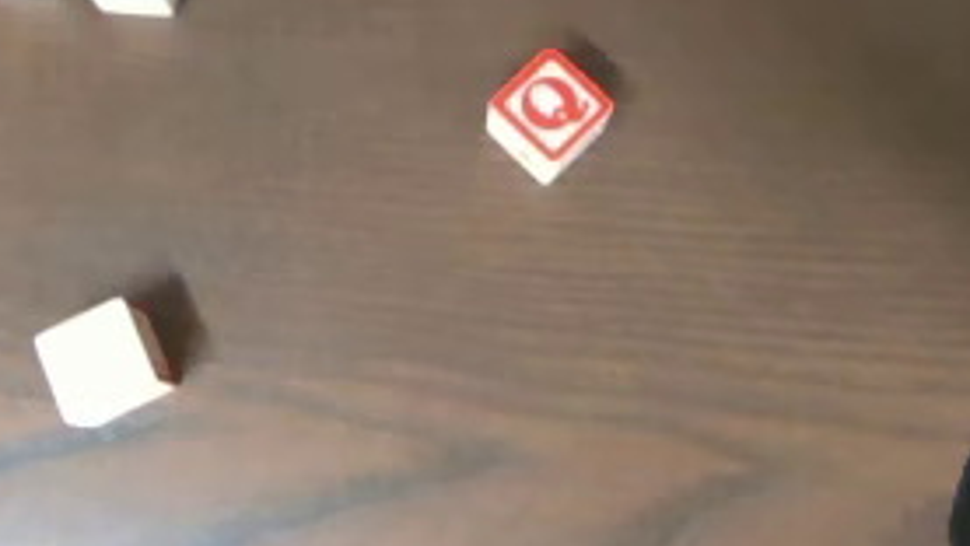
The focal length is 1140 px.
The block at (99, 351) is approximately 3.6 cm in width.
